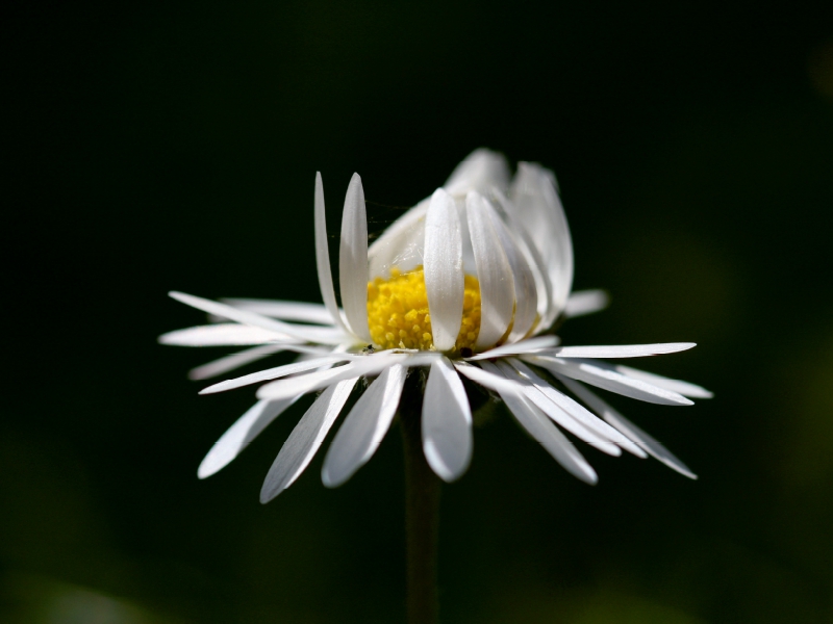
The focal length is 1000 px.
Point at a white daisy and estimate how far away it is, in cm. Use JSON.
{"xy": [439, 325], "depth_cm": 4.0}
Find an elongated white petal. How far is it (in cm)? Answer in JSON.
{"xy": [261, 320], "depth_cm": 4.3}
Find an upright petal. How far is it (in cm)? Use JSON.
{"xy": [355, 259], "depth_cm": 4.0}
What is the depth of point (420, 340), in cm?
4.2
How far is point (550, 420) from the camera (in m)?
0.04
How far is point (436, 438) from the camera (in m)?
0.04
